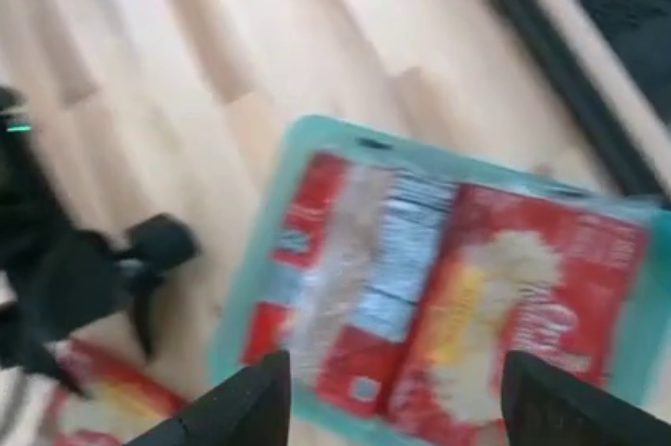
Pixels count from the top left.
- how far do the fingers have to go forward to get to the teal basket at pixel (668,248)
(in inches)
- 7.8 in
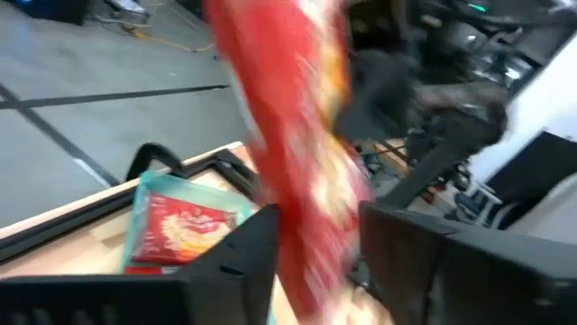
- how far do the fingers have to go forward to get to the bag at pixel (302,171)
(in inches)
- 0.6 in
